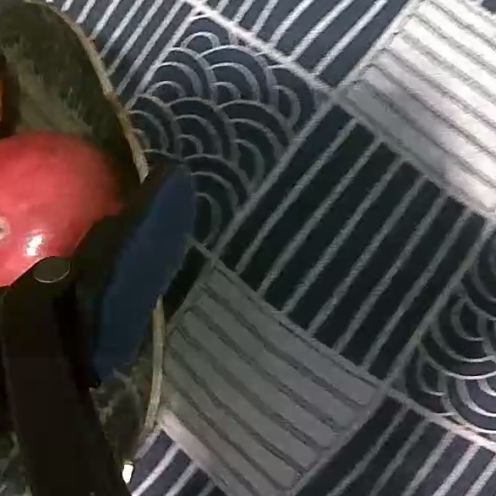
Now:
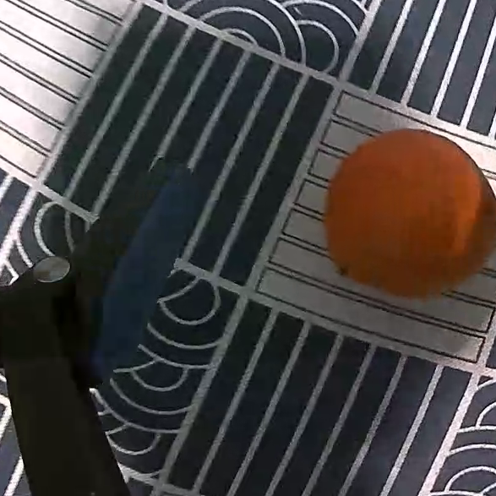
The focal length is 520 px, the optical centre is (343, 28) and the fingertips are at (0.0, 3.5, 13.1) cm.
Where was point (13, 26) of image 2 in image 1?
[470, 76]
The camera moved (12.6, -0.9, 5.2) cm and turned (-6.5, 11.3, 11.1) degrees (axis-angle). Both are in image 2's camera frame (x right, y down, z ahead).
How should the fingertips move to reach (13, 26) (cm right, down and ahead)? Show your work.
Same point in image 1: (470, 76)
Lens distortion: too large to triangulate
Depth ~ 15.5 cm
Right of the camera ~ -11.5 cm
Down from the camera ~ 0.0 cm
From the fingertips = (right, down, depth) - fingertips = (-11.5, 0.0, 15.5) - (0.0, 3.5, 13.1) = (-11.5, -3.5, 2.4) cm
If I closed now, would that point be between the fingertips? no
